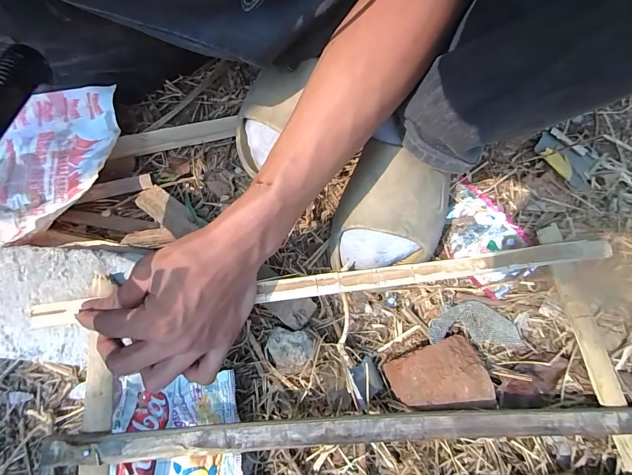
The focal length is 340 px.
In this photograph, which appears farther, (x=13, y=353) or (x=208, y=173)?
(x=208, y=173)

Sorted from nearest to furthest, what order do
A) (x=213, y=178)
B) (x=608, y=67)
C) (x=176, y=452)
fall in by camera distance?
(x=608, y=67), (x=176, y=452), (x=213, y=178)

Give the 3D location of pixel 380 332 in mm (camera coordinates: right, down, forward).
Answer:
(68, 100, 359)

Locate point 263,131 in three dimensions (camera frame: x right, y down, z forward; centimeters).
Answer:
(-6.1, -12.2, 39.6)

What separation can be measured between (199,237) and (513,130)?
0.226 meters

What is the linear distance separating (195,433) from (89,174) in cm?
28.4

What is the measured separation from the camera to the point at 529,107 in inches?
7.66

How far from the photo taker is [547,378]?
1.042 ft

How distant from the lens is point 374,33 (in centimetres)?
24.1

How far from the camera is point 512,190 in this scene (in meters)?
0.371

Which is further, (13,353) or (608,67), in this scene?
(13,353)

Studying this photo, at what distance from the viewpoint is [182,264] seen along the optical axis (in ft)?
0.803

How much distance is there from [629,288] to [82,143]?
60.0 cm

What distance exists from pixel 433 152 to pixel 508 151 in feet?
0.453

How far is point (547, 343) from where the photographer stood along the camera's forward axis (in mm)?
339

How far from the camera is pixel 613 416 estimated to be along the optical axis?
280 millimetres

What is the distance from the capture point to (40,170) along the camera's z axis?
15.34 inches

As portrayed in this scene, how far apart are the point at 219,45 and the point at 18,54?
0.164 meters

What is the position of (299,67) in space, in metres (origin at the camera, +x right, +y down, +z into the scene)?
(-0.018, -0.181, 0.367)

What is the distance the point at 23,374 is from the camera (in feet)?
1.128

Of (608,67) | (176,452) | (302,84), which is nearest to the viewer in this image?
(608,67)

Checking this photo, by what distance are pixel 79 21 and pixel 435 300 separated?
1.488 ft

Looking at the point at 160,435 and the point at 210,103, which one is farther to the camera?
the point at 210,103
